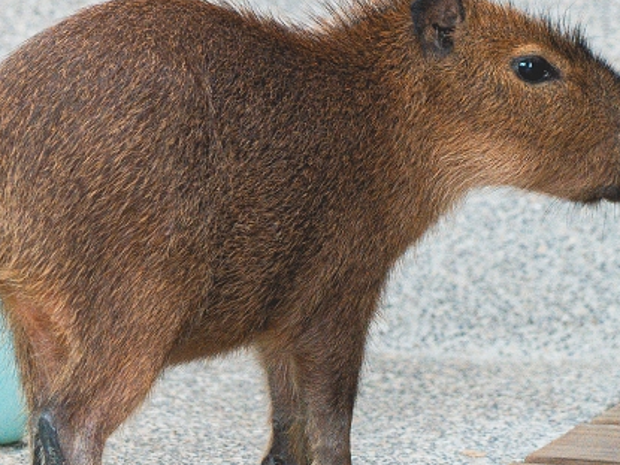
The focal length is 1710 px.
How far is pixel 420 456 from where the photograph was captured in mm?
3452

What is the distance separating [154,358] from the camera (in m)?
2.77

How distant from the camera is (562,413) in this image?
3.78 metres

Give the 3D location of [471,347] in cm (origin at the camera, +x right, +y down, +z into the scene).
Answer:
(41, 29, 437)

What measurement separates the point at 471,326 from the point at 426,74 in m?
1.36

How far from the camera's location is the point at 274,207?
9.51ft

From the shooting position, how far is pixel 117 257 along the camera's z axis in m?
2.71

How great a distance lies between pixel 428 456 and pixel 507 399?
49 centimetres

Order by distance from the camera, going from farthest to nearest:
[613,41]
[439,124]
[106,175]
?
[613,41], [439,124], [106,175]

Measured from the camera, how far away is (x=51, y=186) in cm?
272

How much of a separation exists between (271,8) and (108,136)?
2331mm

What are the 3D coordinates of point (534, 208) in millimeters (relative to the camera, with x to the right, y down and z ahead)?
(608, -65, 4646)

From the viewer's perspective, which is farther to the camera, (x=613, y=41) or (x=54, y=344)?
(x=613, y=41)

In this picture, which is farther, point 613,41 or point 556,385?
point 613,41

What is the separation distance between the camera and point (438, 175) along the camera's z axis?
321cm

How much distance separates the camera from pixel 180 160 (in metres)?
2.77

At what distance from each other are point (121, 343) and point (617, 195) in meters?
1.14

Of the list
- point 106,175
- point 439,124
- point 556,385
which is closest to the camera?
point 106,175

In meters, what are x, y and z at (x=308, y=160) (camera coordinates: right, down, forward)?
(0.00, -0.12, 2.96)

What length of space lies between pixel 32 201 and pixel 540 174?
1.07 meters

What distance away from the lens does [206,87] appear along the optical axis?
9.29 ft

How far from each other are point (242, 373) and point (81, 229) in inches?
60.5

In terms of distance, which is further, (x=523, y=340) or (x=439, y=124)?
(x=523, y=340)
